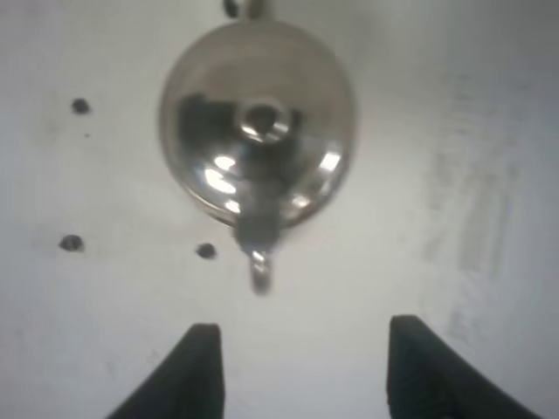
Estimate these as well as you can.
Q: How far does the white table seen at (454, 114) lie from the point of view of this shot?
A: 17.9 cm
B: 47.1 cm
C: 29.0 cm
D: 11.0 cm
A: C
Q: What's the length of the vector from pixel (539, 53) to the loop handle seen at (259, 266)?
A: 36.9 cm
B: 19.0 cm
C: 5.1 cm
D: 9.8 cm
A: B
Q: Report the depth value at the loop handle seen at (259, 266).
A: 101.8 cm
B: 54.7 cm
C: 15.8 cm
D: 29.4 cm
A: D
Q: What's the camera's distance to pixel (539, 53)?
A: 279.5 cm
B: 131.3 cm
C: 61.6 cm
D: 29.0 cm
A: D
